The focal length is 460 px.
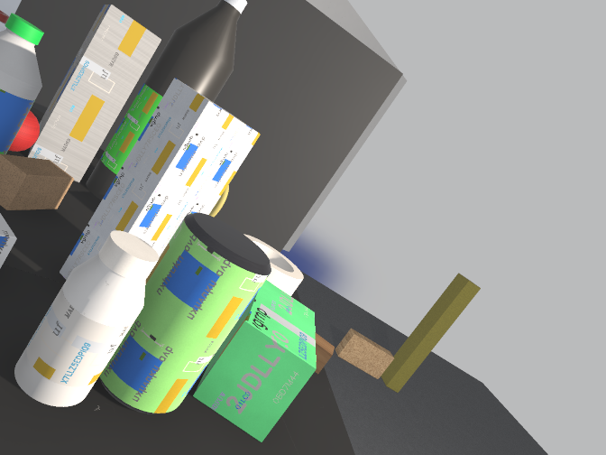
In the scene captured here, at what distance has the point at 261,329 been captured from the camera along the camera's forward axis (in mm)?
328

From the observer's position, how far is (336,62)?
969 millimetres

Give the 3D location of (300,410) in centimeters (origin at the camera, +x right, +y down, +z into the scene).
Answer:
(-0.3, 16.7, 42.2)

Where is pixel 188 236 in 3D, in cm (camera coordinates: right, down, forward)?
(-6.8, 0.6, 27.0)

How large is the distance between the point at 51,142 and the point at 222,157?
0.293 m

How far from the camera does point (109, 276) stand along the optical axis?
0.238m

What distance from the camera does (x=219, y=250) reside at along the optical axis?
26.4 centimetres

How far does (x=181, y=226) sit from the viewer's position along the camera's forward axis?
0.280 m

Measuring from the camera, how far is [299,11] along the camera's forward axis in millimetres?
932

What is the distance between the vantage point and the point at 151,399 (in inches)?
11.04

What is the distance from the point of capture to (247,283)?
0.276m

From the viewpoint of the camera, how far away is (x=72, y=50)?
0.883m

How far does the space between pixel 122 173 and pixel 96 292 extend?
0.474 feet

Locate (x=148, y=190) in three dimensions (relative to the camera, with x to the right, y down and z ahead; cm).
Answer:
(-11.8, -2.8, 34.2)

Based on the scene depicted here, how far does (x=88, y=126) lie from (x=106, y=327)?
401 millimetres

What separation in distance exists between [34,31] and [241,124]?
218 mm
